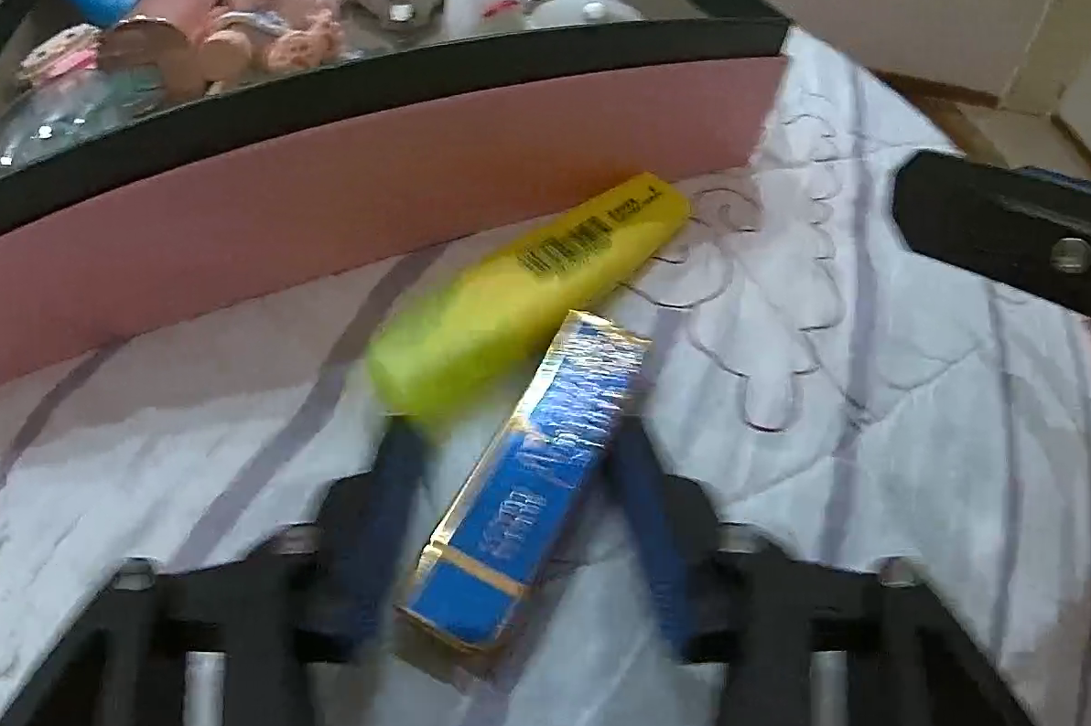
Q: Which is the far one, the carton at (525, 501) or the marker at (525, 291)?
(A) the marker
(B) the carton
A: A
Q: What width must the gripper clear to close on the carton at (525, 501)?
A: 0.8 in
